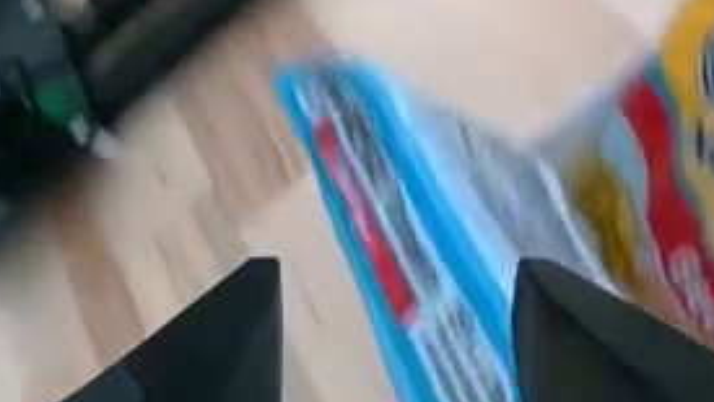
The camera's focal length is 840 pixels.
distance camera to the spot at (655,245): 22.6 cm
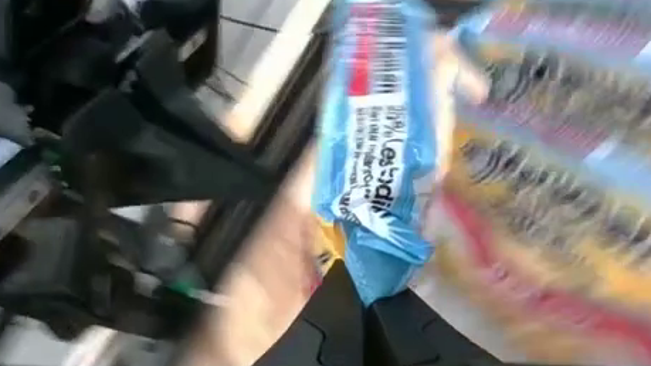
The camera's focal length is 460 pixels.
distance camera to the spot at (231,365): 38.5 cm
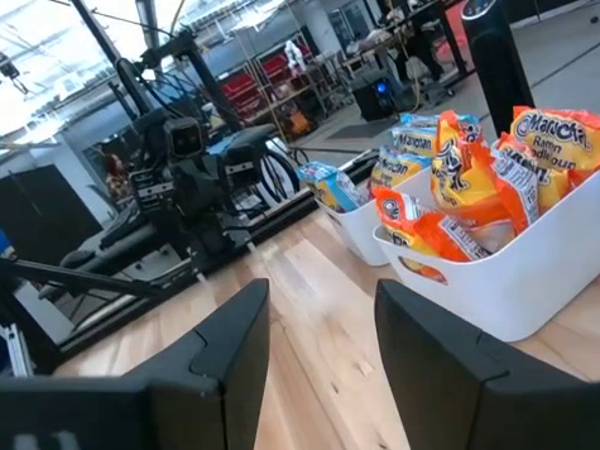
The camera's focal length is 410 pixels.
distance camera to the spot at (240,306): 8.6 cm
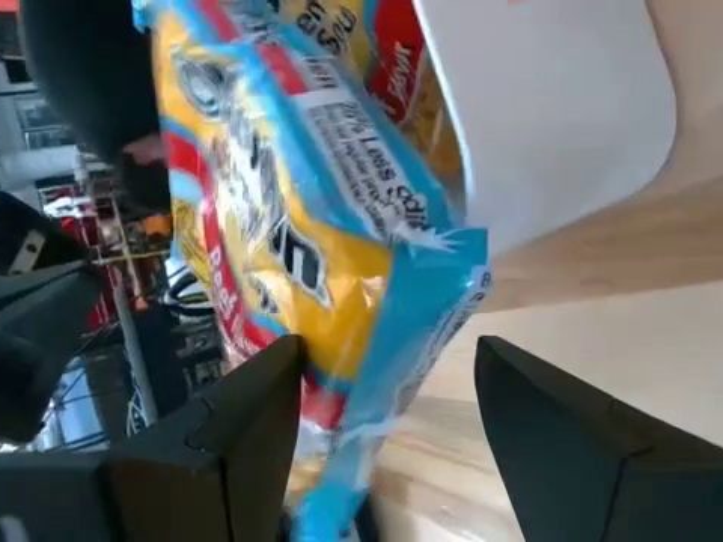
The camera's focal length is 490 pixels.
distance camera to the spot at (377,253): 8.6 cm
